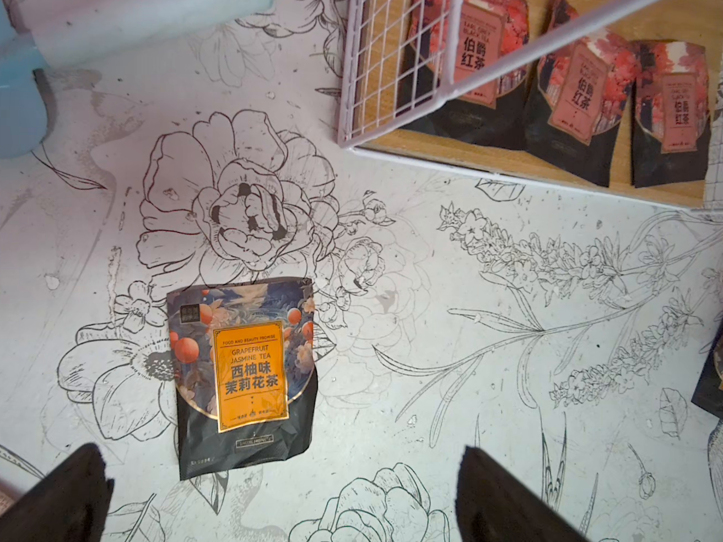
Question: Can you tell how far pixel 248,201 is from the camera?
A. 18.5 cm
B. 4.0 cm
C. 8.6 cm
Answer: A. 18.5 cm

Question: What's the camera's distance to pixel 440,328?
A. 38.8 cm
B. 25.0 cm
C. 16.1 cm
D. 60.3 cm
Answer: B. 25.0 cm

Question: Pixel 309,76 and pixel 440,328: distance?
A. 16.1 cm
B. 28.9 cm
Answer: A. 16.1 cm

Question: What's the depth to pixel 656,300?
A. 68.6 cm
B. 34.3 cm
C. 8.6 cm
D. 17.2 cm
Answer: B. 34.3 cm

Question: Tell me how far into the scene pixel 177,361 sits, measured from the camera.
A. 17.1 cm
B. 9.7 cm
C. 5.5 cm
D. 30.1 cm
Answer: A. 17.1 cm

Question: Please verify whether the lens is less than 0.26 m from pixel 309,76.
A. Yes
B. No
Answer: A. Yes

